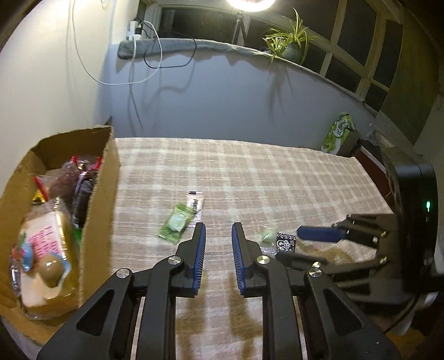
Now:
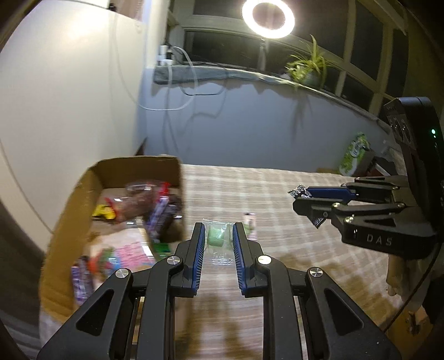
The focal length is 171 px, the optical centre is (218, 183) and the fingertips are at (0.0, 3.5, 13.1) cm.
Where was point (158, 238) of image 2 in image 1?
[76, 223]
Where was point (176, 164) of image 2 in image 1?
[107, 135]
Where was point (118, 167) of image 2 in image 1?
[58, 145]
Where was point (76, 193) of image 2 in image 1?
[16, 177]
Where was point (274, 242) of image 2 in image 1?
[226, 231]
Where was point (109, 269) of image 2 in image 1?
[22, 257]
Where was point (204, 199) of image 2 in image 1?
[144, 175]
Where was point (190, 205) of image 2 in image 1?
[125, 183]
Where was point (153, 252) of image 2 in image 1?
[67, 239]
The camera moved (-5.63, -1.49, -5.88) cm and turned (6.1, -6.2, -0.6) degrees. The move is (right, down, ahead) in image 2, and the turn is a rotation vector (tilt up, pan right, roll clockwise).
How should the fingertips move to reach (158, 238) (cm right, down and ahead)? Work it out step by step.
In image 1: (76, 223)
Lens distortion: too large to triangulate
Estimated depth ≈ 20.0 cm
Right of the camera ≈ -7.7 cm
Down from the camera ≈ 7.0 cm
Offset = (right, down, depth) − fingertips = (-7.7, 7.0, 20.0) − (0.0, 3.5, 13.1) = (-7.7, 3.5, 6.9) cm
Between the fingers? no
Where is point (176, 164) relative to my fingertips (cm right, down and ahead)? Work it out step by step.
In image 1: (107, 135)
Lens distortion: too large to triangulate
Estimated depth ≈ 27.6 cm
Right of the camera ≈ -7.1 cm
Down from the camera ≈ -3.1 cm
Offset = (right, down, depth) − fingertips = (-7.1, -3.1, 27.6) − (0.0, 3.5, 13.1) = (-7.1, -6.6, 14.5) cm
Between the fingers? no
